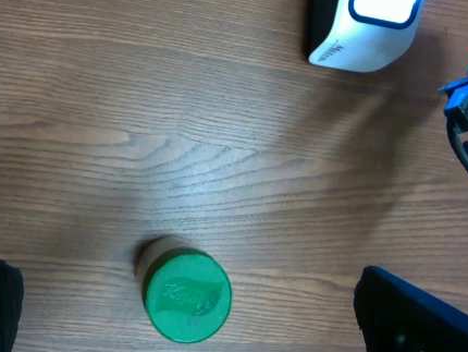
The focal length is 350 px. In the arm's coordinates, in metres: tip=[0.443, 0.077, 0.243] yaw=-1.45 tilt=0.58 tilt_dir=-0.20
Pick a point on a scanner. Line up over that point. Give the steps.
Scanner: pixel (368, 14)
Going straight down, the gripper lands at: (129, 216)
Offset right in the picture ≈ 0.214 m
Offset up in the picture ≈ 0.192 m
Picture right, in the arm's axes = (cos(yaw), sin(yaw)) = (cos(-1.45), sin(-1.45)) = (0.121, -0.993)
Picture up, in the arm's axes = (-sin(yaw), cos(yaw)) = (0.993, 0.121)
Move = offset right × picture right + offset up × picture up = 0.214 × (0.121, -0.993) + 0.192 × (0.993, 0.121) = (0.217, -0.189) m
New position = tip + move = (0.443, 0.077) + (0.217, -0.189) = (0.660, -0.112) m
Length of the move = √(0.217² + (-0.189)²) = 0.288 m
Lined up already (within 0.02 m)? 0.288 ≥ 0.02, so no
